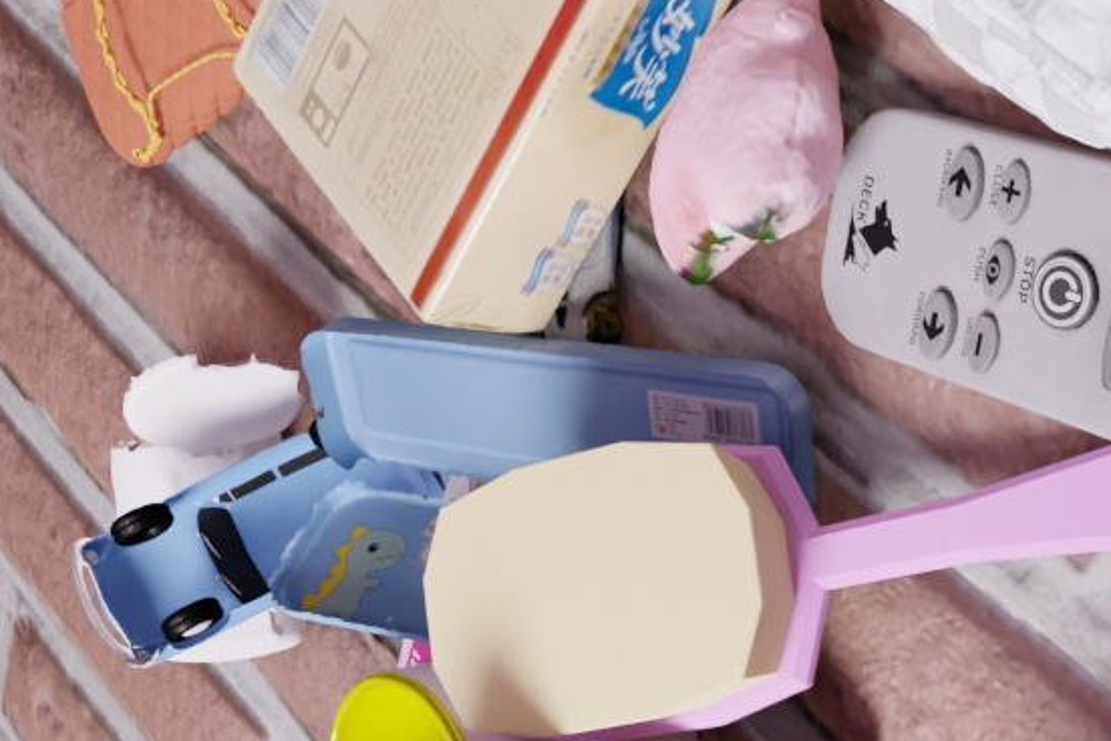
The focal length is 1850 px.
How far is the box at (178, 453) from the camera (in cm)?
78.8
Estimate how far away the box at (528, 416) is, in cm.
64.8
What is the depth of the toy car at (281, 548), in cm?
73.3
